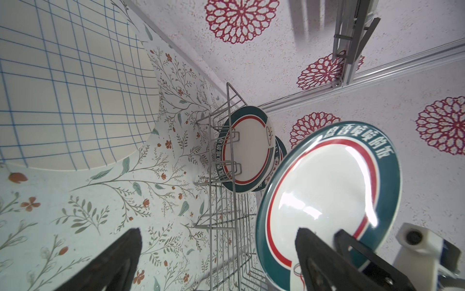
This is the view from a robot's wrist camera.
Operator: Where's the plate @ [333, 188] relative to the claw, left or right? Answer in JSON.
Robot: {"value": "right"}
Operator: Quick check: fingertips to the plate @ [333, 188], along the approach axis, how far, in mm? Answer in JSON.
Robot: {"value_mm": 94}
